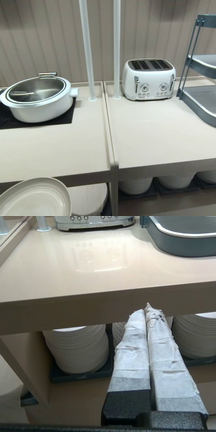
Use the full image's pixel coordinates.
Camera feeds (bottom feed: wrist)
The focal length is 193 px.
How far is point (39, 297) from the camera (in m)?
0.397
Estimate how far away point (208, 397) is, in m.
0.868
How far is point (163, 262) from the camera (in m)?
0.496
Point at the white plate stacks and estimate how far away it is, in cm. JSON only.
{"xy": [78, 347], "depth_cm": 67.9}
